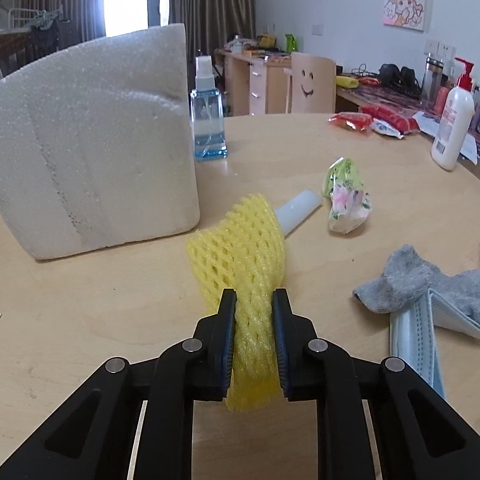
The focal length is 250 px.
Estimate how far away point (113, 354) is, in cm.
12.8
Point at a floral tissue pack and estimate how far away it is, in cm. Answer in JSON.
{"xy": [349, 199], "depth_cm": 20.0}
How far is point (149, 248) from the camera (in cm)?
19.4
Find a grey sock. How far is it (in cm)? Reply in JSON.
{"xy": [417, 278], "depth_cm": 11.1}
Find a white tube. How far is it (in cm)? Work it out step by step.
Position in the image: (299, 210)
Endpoints: (288, 201), (305, 219)
Apparent size = √((305 - 288)² + (219 - 201)²) = 25 px
Physical size ≈ 2.2 cm
Distance from the camera = focal length × physical size / apparent size = 250 × 2.2 / 25 = 22.0 cm
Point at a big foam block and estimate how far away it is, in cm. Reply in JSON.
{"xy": [87, 142], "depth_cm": 12.7}
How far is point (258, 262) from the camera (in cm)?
12.6
